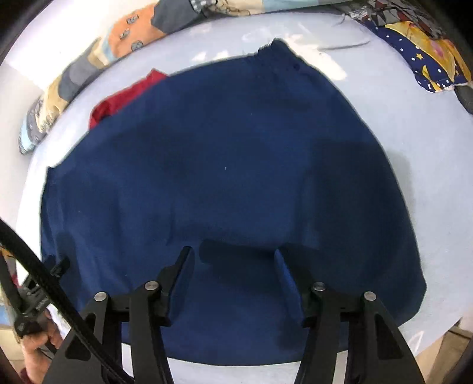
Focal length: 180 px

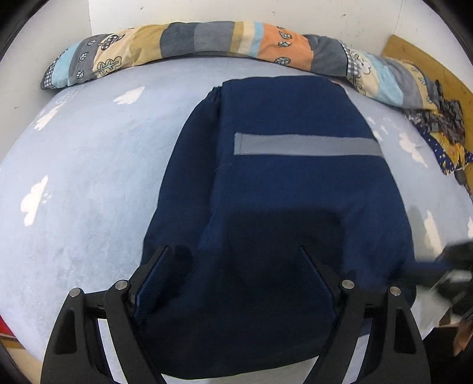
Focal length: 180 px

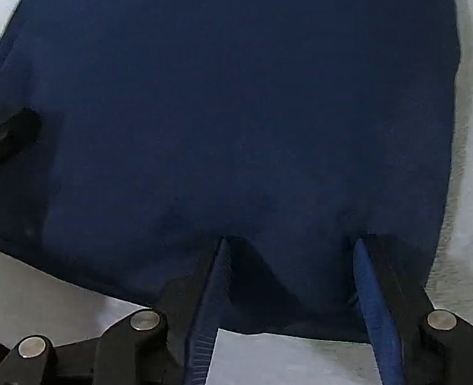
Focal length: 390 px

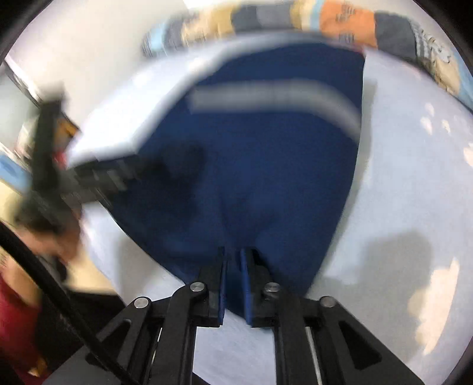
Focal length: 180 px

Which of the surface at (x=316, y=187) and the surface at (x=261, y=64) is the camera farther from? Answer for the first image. the surface at (x=261, y=64)
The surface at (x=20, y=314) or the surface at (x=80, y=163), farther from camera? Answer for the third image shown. the surface at (x=20, y=314)
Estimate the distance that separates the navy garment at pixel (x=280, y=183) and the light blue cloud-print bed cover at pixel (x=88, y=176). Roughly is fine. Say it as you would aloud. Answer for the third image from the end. twenty-seven centimetres
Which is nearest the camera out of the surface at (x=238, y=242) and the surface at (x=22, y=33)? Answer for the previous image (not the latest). the surface at (x=238, y=242)
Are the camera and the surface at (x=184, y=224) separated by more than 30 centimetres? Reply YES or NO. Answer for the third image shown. NO
